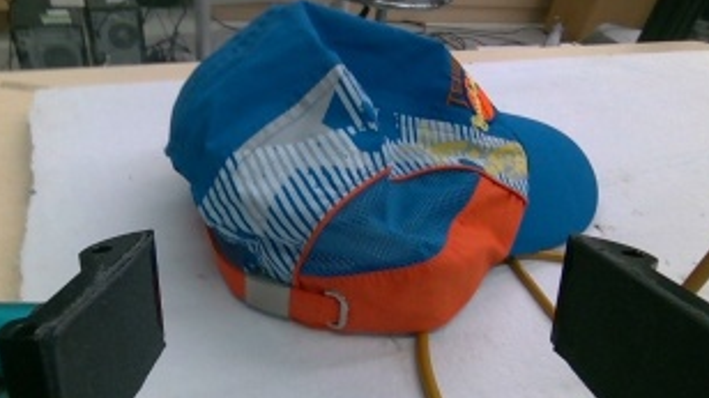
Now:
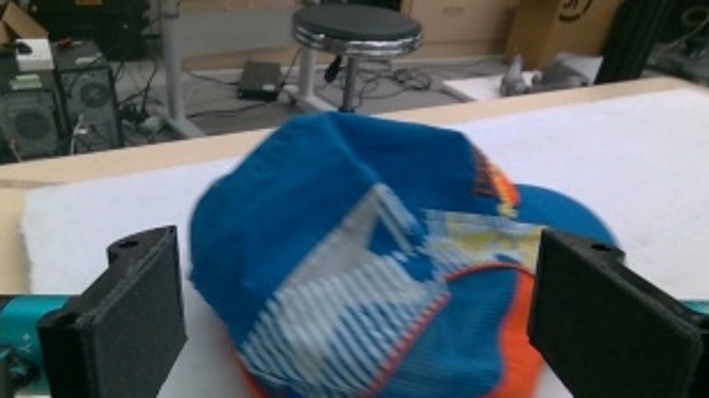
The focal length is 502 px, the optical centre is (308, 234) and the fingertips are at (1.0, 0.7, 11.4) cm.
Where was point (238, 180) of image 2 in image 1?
[215, 61]
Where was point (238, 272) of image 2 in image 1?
[203, 136]
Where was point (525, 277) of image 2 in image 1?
[488, 182]
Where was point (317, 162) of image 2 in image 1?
[285, 43]
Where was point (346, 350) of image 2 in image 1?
[289, 203]
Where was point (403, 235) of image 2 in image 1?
[356, 112]
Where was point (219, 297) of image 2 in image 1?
[187, 161]
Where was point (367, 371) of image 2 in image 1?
[305, 222]
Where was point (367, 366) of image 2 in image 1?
[305, 218]
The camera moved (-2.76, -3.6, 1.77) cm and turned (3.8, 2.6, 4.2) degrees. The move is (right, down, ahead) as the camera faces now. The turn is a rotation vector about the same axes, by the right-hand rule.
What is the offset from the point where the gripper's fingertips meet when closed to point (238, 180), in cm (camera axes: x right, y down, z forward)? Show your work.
Match in image 1: (215, 61)
Lens distortion: small
Without the rotation = (215, 61) rotated by (-3.8, -2.6, -4.2) degrees = (182, 104)
Shift in y = 104 - 180 = -76 px
Pixels from centre = 104 - 234 = -130 px
Depth = (focal length * move down - pixels from centre * move ahead) / shift = (502 * (-3.6) - (-130) * 1.77) / (-76) = (-1807.2 - (-230.1)) / (-76) = -1577.1 / (-76) = 20.8 cm
Right of the camera = (x - centre x) * depth / focal length = (238 - 308) * 20.8 / 502 = -2.9 cm
Down from the camera = (y - centre y) * depth / focal length = (180 - 234) * 20.8 / 502 = -2.2 cm
Offset = (right, down, depth) - fingertips = (-2.9, -2.2, 20.8) - (1.0, 0.7, 11.4) = (-3.9, -2.9, 9.4) cm
Between the fingers? no
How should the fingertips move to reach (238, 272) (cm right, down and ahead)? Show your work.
Match in image 1: (203, 136)
Lens distortion: small
Without the rotation = (203, 136) rotated by (-3.8, -2.6, -4.2) degrees = (174, 178)
Shift in y = 178 - 272 = -94 px
Pixels from centre = 178 - 234 = -56 px
Depth = (focal length * move down - pixels from centre * move ahead) / shift = (502 * (-3.6) - (-56) * 1.77) / (-94) = (-1807.2 - (-99.12)) / (-94) = -1708.08 / (-94) = 18.2 cm
Right of the camera = (x - centre x) * depth / focal length = (238 - 308) * 18.2 / 502 = -2.5 cm
Down from the camera = (y - centre y) * depth / focal length = (272 - 234) * 18.2 / 502 = 1.4 cm
Offset = (right, down, depth) - fingertips = (-2.5, 1.4, 18.2) - (1.0, 0.7, 11.4) = (-3.5, 0.7, 6.8) cm
Between the fingers? no
